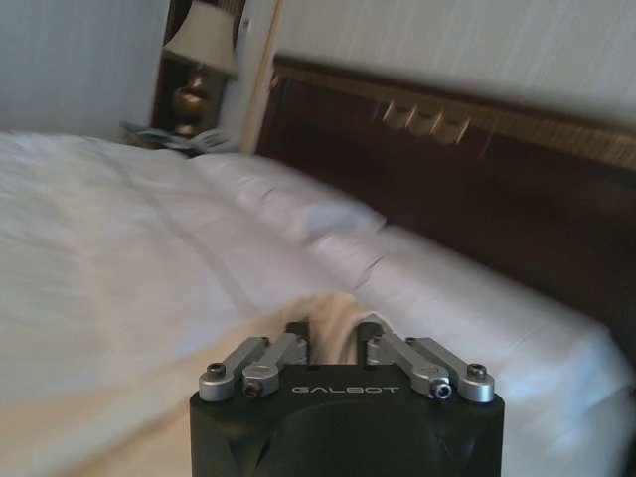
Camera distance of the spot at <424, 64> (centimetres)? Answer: 148.9 centimetres
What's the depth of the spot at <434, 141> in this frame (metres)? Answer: 1.393 metres
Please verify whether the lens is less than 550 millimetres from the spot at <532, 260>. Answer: no
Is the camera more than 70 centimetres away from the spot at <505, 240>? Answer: yes
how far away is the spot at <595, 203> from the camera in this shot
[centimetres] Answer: 104.2 centimetres
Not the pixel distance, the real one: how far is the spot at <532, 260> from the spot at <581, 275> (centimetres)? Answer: 13.4 centimetres
